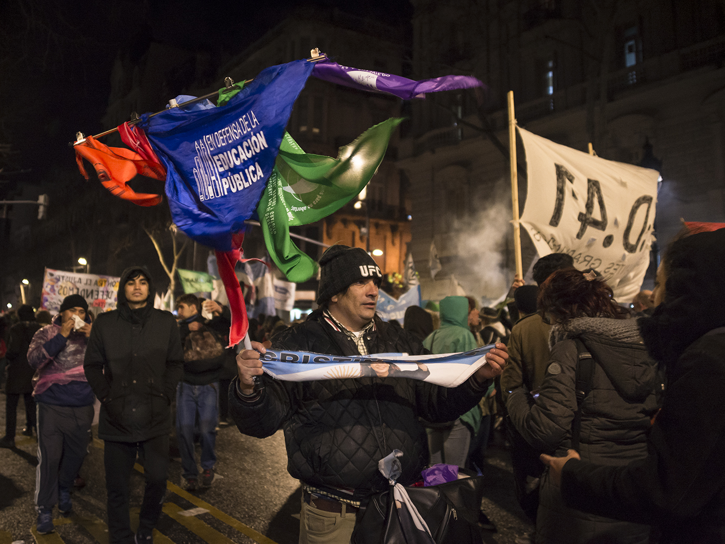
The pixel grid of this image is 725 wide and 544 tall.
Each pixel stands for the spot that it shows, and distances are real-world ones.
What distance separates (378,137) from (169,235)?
45.1 m

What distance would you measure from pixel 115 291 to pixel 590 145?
10.7 metres

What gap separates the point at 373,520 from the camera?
224 cm

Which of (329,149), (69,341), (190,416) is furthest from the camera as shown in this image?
(329,149)

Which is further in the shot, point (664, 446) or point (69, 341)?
point (69, 341)

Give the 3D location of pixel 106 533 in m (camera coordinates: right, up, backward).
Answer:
(-2.09, -2.15, -4.71)

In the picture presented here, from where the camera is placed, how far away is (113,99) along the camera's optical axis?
6006 cm

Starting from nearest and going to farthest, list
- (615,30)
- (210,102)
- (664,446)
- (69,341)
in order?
(664,446) < (210,102) < (69,341) < (615,30)

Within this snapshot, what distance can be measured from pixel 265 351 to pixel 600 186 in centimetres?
587

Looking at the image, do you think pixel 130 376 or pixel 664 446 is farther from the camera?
pixel 130 376

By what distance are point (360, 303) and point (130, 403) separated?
2.34 metres

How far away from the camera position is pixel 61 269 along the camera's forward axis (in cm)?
5925

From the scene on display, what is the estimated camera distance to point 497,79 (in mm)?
23163

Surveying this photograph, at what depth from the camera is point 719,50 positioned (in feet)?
55.7

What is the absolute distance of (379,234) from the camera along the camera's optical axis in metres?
38.4

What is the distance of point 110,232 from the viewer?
52.2 metres

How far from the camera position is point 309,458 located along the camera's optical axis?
243 centimetres

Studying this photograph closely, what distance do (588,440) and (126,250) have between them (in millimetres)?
53405

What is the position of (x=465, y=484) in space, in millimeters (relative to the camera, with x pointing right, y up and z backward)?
(437, -905, -2404)

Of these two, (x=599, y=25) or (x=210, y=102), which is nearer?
(x=210, y=102)

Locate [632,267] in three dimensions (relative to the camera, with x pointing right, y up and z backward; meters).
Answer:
(3.57, 0.06, -7.42)

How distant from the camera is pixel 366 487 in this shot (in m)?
2.41

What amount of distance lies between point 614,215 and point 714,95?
1331 cm
